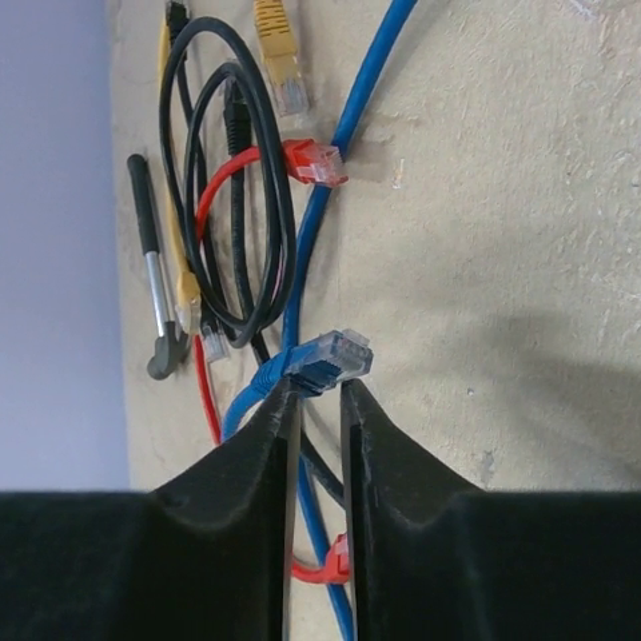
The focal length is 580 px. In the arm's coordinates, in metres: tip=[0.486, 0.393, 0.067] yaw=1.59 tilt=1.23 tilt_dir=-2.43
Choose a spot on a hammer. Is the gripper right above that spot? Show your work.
Hammer: pixel (171, 346)
Spot straight below the gripper: (453, 417)
Offset right in the picture ≈ -0.242 m
Offset up in the picture ≈ 0.016 m
Picture right, in the arm's axes = (cos(yaw), sin(yaw)) = (cos(1.59), sin(1.59)) = (-0.019, 1.000)
Picture up, in the arm's axes = (-sin(yaw), cos(yaw)) = (-1.000, -0.019)
Move = offset right × picture right + offset up × picture up = -0.242 × (-0.019, 1.000) + 0.016 × (-1.000, -0.019) = (-0.011, -0.242) m
Target = tip + move = (0.486, 0.393) + (-0.011, -0.242) = (0.475, 0.151) m
Distance to move = √((-0.011)² + (-0.242)²) = 0.242 m
Lined up (within 0.02 m)? 0.242 ≥ 0.02, so no
